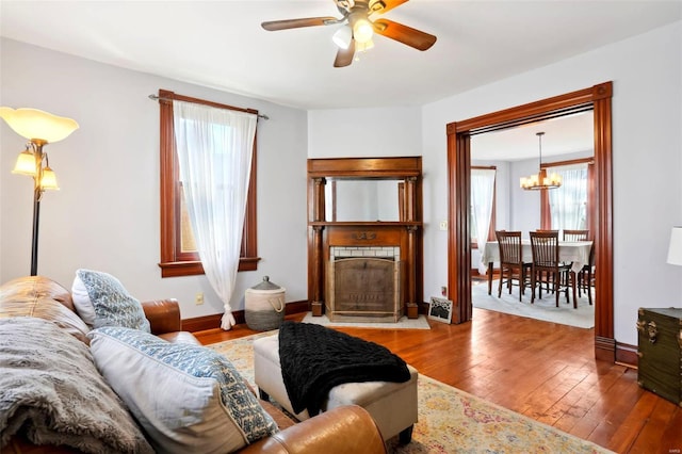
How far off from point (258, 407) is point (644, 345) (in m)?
2.72

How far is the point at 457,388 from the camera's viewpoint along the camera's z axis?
2342mm

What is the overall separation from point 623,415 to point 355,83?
132 inches

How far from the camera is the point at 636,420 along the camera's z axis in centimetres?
195

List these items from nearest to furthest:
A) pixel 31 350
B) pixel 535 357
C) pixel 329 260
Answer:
pixel 31 350 → pixel 535 357 → pixel 329 260

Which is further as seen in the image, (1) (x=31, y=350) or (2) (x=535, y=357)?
(2) (x=535, y=357)

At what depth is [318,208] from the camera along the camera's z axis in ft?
14.1

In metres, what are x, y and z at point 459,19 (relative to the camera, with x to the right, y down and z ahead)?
(0.84, -1.46, 2.45)

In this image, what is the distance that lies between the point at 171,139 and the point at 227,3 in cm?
159

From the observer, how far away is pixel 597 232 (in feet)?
9.47

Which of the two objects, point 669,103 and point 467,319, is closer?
point 669,103

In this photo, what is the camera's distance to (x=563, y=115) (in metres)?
3.24

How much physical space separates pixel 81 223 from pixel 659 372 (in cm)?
444

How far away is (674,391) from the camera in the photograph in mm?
2139

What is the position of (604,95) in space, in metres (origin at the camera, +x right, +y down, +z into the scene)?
(2.13, -1.06, 2.81)

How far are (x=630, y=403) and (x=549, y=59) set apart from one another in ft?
8.93

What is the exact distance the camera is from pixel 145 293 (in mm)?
3289

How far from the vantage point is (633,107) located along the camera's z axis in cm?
268

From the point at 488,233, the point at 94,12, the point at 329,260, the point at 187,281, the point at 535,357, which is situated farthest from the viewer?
the point at 488,233

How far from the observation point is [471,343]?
10.7ft

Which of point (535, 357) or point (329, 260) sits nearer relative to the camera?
point (535, 357)

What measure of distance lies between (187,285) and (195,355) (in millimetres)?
2953

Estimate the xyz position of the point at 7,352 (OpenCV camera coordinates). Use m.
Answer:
(-0.65, 0.24, 0.68)
